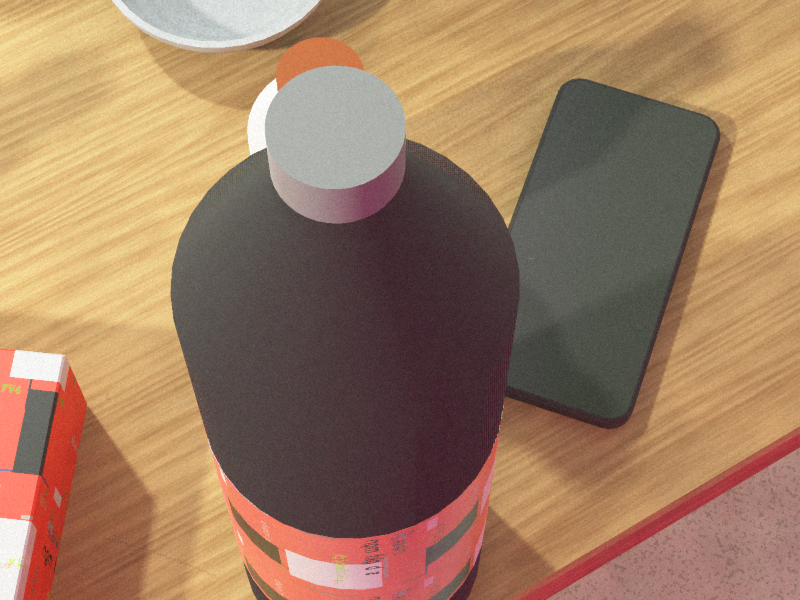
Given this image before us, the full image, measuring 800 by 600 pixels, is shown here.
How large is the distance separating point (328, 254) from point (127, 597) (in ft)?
0.97

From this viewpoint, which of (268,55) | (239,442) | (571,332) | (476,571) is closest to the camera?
(239,442)

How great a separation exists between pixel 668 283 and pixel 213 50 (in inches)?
8.07

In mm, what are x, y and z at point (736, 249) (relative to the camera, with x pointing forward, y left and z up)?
(711, -134, 20)

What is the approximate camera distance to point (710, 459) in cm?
67.5

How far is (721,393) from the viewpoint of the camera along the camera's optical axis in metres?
0.69

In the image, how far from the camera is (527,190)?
2.336ft

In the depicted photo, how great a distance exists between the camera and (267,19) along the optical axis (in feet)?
2.46

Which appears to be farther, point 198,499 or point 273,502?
point 198,499

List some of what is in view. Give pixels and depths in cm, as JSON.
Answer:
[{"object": "bottle", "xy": [349, 348], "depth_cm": 41.2}]

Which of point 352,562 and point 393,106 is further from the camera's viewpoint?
point 352,562

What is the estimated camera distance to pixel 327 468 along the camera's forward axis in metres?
0.45

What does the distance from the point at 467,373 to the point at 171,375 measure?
27.7 centimetres

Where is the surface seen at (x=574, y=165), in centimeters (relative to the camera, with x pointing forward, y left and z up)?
(71.7, -7.0, 5.4)

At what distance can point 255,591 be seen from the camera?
636mm

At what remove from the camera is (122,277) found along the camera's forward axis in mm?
705

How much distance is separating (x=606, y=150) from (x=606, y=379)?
0.10m

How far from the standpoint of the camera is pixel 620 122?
28.54 inches
